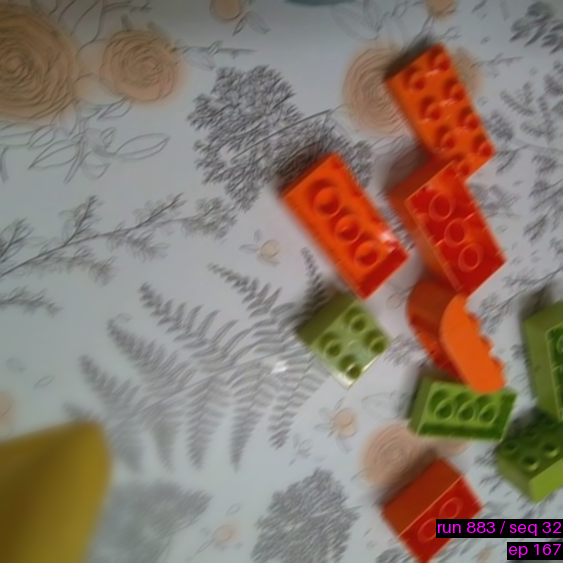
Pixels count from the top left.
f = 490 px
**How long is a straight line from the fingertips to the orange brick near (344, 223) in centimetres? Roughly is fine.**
14cm

